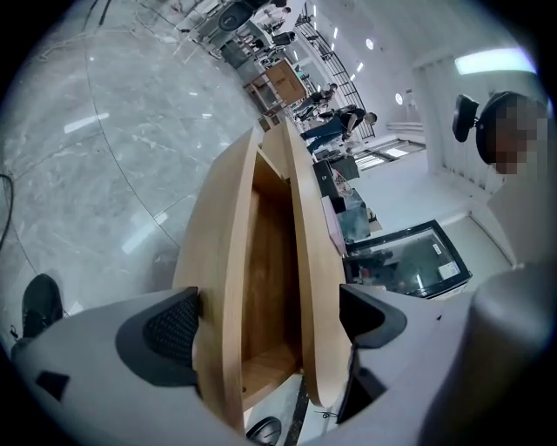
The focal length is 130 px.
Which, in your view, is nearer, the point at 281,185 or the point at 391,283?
the point at 281,185

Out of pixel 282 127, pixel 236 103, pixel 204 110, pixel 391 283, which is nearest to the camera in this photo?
pixel 282 127

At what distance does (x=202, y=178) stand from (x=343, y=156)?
284.3 centimetres

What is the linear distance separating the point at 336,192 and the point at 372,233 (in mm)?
1536

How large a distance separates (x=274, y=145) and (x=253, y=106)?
1.906 m

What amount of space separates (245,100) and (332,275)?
217.4 centimetres

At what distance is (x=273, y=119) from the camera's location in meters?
1.758

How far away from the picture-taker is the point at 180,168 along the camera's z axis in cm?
48.7

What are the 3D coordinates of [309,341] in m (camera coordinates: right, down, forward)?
(0.038, 0.138, 0.118)

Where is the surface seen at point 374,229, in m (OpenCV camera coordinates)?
(1.355, 0.114, 1.570)

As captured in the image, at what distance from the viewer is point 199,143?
0.612 meters

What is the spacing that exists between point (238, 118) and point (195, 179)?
96.6 centimetres

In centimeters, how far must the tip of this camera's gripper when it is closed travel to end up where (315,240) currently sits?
13.4

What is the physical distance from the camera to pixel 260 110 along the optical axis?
1731 millimetres

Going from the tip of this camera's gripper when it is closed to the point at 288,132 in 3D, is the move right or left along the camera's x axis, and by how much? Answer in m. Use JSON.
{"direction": "right", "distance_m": 0.029}

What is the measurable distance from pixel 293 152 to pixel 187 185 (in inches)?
18.86

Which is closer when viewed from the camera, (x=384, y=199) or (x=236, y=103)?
(x=236, y=103)

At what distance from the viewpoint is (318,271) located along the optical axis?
7.53 inches

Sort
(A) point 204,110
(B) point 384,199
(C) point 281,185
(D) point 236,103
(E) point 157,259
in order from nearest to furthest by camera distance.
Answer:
(C) point 281,185 → (E) point 157,259 → (A) point 204,110 → (D) point 236,103 → (B) point 384,199

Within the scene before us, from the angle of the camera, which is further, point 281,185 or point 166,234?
point 166,234

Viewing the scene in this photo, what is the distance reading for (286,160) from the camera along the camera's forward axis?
11.82 inches

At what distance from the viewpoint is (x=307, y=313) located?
136 millimetres

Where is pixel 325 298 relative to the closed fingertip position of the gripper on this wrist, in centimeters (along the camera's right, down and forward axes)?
(7.0, 7.1, 7.7)

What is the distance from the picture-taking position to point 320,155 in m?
6.652

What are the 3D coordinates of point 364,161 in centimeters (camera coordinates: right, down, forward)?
(361.2, -247.2, 456.4)

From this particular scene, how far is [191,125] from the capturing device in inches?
22.92

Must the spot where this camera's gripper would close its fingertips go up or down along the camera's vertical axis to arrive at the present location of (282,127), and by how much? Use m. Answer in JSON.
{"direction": "up", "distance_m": 0.402}
